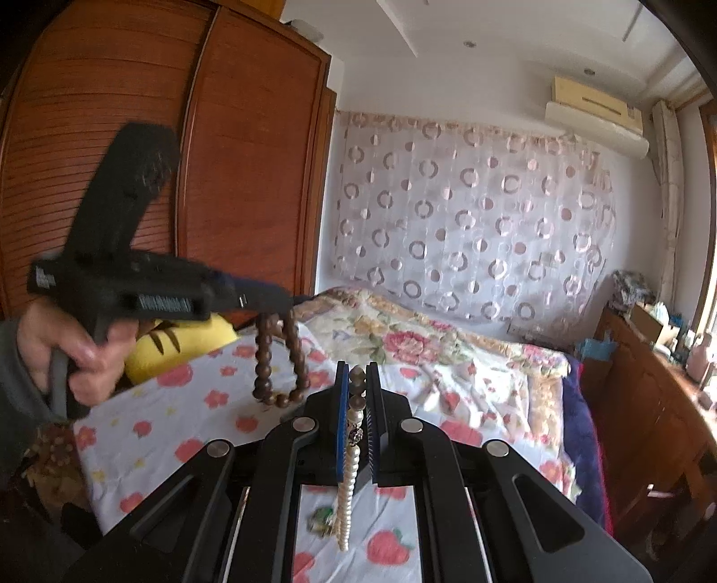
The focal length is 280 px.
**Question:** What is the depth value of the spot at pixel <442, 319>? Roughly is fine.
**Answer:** The camera is 216 cm from the spot at pixel <442, 319>.

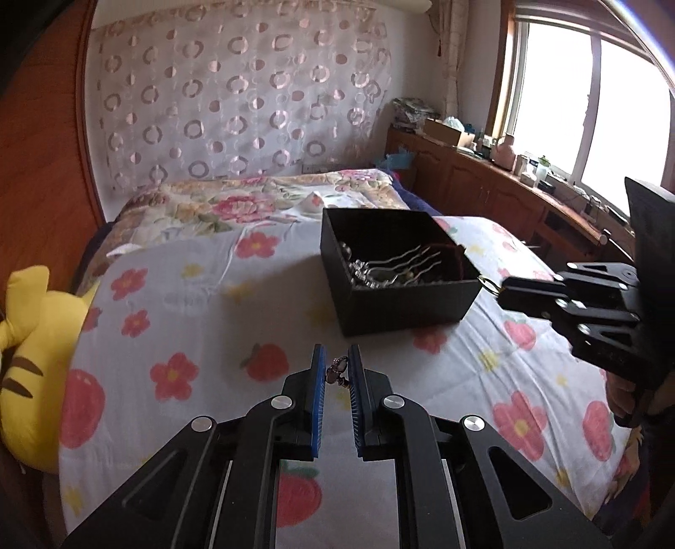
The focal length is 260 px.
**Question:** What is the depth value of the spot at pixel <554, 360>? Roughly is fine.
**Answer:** The camera is 21 cm from the spot at pixel <554, 360>.

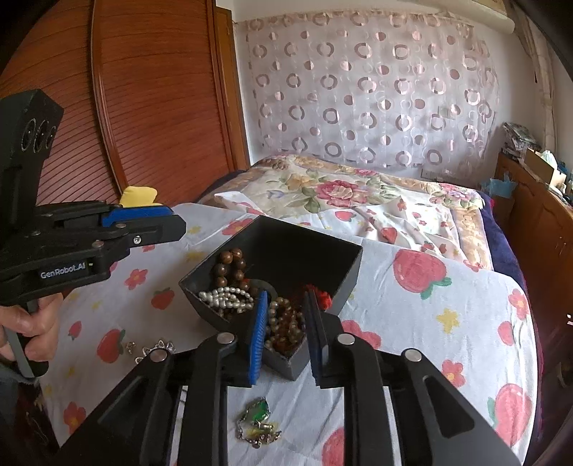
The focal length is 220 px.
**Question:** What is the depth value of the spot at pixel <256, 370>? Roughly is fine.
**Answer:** The camera is 7 cm from the spot at pixel <256, 370>.

